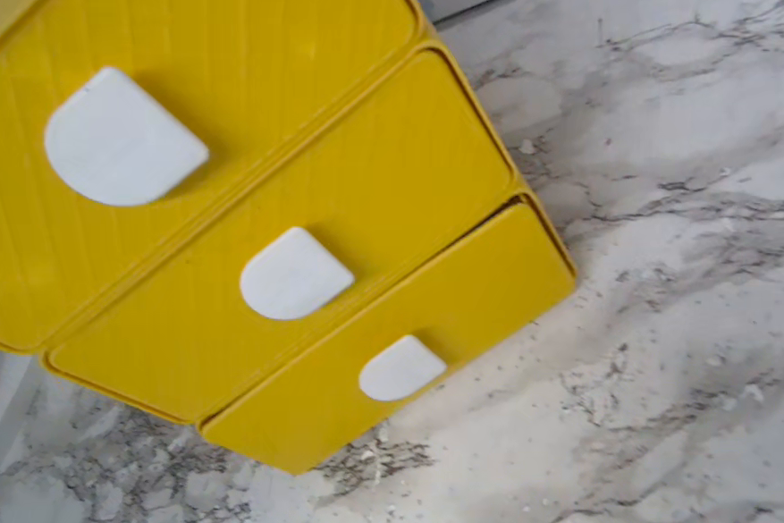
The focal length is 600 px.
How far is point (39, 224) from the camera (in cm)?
17.1
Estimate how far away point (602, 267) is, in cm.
30.3
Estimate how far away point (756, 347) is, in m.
0.250
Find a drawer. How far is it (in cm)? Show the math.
Pixel: (499, 278)
Edges: (245, 454), (554, 239)
Span in the image = sqrt((554 - 245)^2 + (454 - 239)^2) = 376 px
Real span ≈ 17.9 cm
Depth = focal length * real span / span in the image = 600 * 17.9 / 376 = 28.6 cm
